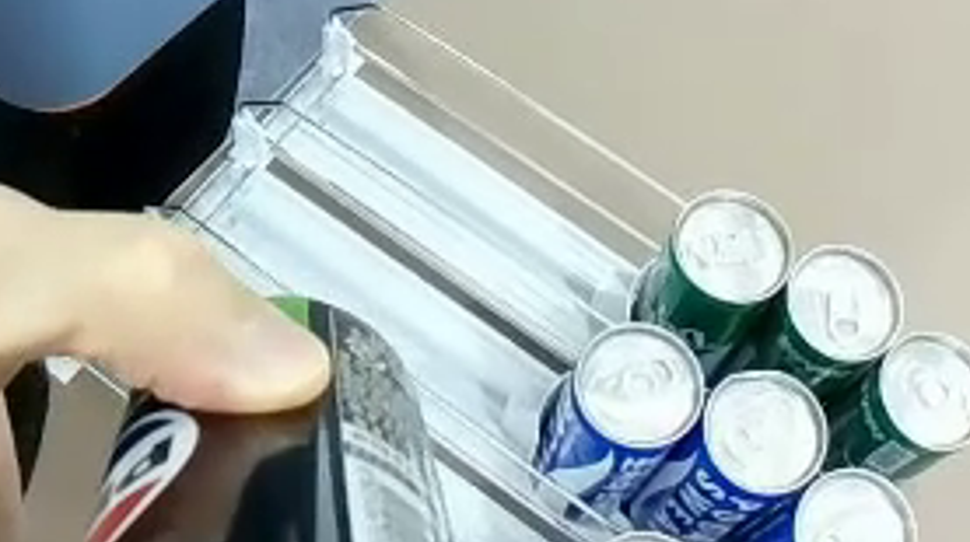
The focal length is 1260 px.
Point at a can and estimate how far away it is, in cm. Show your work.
Pixel: (628, 400)
Edge pixels: (570, 375), (668, 449)
Size in the image = sqrt((668 - 570)^2 + (449 - 375)^2) = 123 px
Physical size ≈ 4.8 cm
Depth = focal length * physical size / size in the image = 1260 * 4.8 / 123 = 49.2 cm
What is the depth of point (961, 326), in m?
0.640
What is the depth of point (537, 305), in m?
0.638
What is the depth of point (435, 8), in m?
0.717
